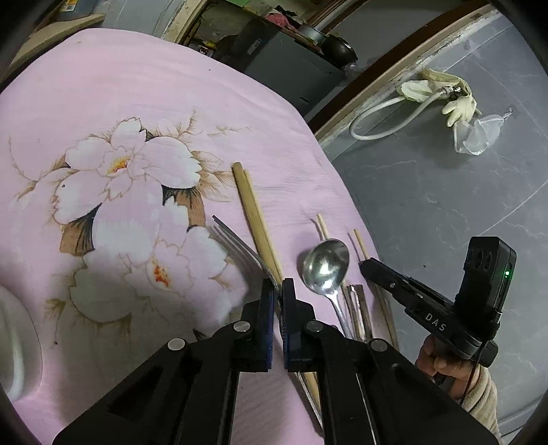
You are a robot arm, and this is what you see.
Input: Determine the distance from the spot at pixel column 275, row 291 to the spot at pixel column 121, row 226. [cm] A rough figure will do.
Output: 9
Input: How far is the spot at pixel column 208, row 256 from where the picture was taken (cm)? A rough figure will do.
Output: 12
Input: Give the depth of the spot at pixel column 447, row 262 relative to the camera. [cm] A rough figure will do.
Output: 51
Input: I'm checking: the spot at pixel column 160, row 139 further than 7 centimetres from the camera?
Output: Yes
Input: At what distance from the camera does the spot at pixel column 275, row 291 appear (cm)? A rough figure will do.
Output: 12
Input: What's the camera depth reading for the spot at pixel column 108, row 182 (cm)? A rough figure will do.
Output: 9
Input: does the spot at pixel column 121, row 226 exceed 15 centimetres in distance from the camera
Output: No
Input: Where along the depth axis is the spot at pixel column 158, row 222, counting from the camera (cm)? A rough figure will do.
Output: 10
